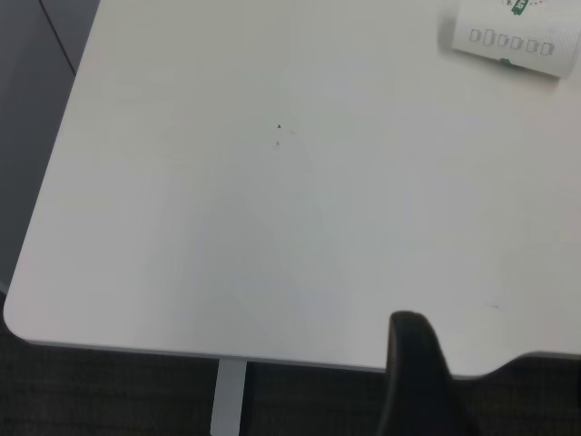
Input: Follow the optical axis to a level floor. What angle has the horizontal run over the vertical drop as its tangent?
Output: 25 deg.
